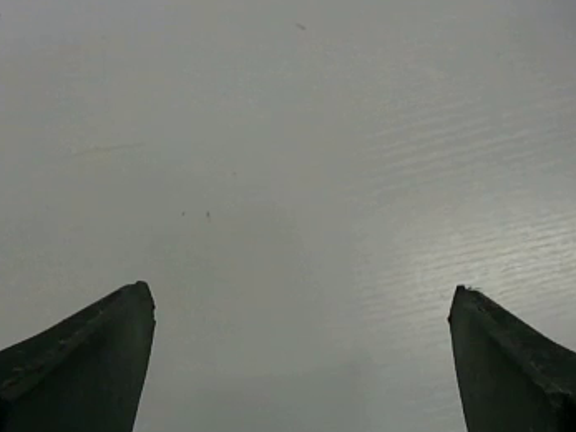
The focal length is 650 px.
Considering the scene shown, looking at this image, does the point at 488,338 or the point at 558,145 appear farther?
the point at 558,145

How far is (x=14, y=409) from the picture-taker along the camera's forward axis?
0.288 feet

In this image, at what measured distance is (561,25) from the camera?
282mm

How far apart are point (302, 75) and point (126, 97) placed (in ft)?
0.251

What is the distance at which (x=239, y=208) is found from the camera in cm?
27.2

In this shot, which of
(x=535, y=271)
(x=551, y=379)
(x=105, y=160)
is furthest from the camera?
(x=105, y=160)

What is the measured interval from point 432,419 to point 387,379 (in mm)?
23

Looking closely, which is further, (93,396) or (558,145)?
(558,145)

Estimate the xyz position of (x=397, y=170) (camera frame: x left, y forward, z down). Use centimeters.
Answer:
(-4.6, 27.2, -1.9)

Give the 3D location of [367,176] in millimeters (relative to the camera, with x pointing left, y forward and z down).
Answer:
(-34, 272, -16)

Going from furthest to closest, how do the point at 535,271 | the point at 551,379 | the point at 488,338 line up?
the point at 535,271 > the point at 488,338 > the point at 551,379

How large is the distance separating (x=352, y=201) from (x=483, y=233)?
2.19 inches

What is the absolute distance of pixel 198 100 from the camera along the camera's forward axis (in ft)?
0.931

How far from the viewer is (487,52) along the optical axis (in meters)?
0.281

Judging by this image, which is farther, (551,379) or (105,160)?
(105,160)

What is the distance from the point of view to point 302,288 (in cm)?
26.4

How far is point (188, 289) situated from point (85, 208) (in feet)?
0.183

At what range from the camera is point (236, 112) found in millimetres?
282

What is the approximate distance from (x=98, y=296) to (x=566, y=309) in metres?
0.189

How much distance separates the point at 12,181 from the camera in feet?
0.919

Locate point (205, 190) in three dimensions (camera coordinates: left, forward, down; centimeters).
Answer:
(3.4, 27.5, -1.1)

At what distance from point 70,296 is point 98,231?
2.8 centimetres

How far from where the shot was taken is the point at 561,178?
0.267 meters
